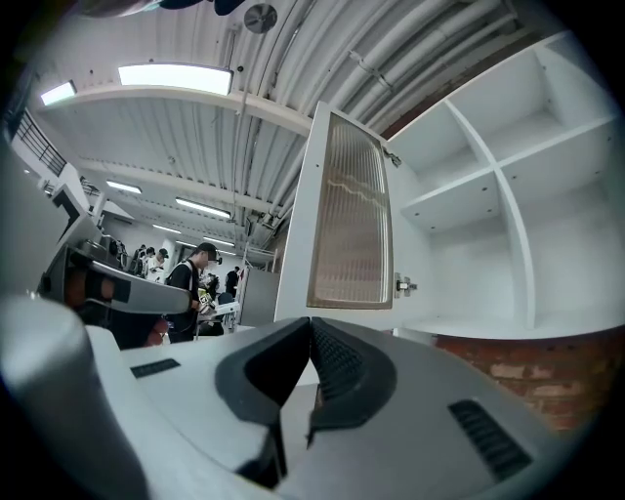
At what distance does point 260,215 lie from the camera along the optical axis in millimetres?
3274

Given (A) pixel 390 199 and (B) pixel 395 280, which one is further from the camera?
(A) pixel 390 199

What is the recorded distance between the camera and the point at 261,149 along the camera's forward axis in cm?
165.0

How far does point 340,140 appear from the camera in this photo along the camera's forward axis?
1.149ft

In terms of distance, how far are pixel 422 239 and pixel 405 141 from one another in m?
0.378

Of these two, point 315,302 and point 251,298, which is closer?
point 315,302

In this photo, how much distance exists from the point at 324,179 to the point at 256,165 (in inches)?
83.47

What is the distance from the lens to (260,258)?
10.326 feet

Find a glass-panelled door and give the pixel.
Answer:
(347, 220)

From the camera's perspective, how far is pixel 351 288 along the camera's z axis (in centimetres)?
27.4

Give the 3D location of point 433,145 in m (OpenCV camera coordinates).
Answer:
(0.462, -0.391, 0.409)

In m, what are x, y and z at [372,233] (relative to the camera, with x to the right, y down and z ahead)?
(0.136, -0.030, 0.325)

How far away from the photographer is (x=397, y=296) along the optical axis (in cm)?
32.3

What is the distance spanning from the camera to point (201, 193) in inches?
91.98

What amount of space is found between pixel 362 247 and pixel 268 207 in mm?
2865

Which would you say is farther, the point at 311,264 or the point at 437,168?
the point at 437,168

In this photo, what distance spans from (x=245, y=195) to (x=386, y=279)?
300.3cm

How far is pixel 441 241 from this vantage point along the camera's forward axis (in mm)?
434
